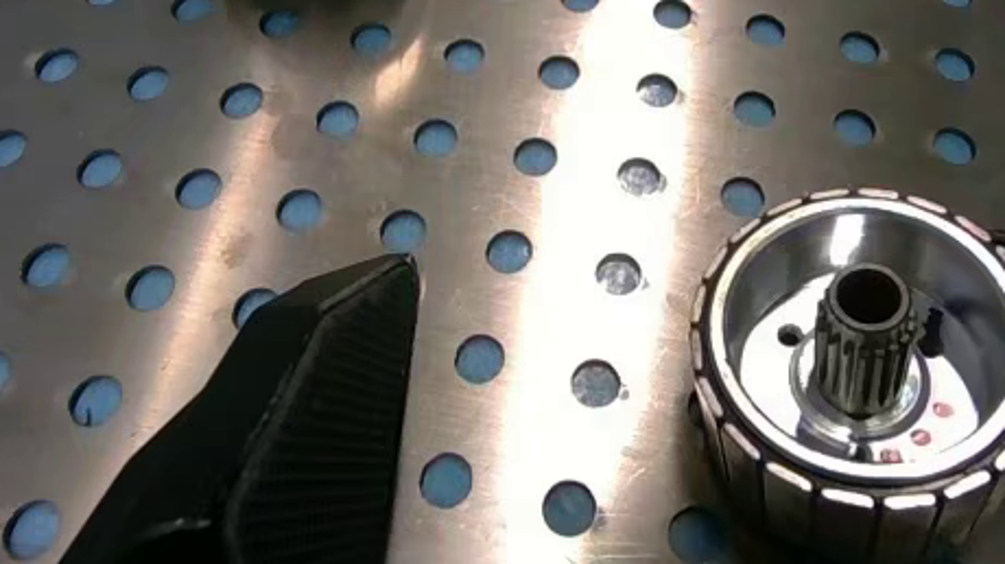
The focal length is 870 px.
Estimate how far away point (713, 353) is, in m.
0.09
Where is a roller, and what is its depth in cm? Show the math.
Location: (875, 379)
Edges: (779, 541), (945, 209)
Size in the image = sqrt((945 - 779)**2 + (541 - 209)**2) = 371 px
True size ~ 4.0 cm
Distance = focal length * true size / size in the image = 870 * 4.0 / 371 = 9.4 cm
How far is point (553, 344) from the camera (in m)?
0.11
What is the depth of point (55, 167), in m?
0.13
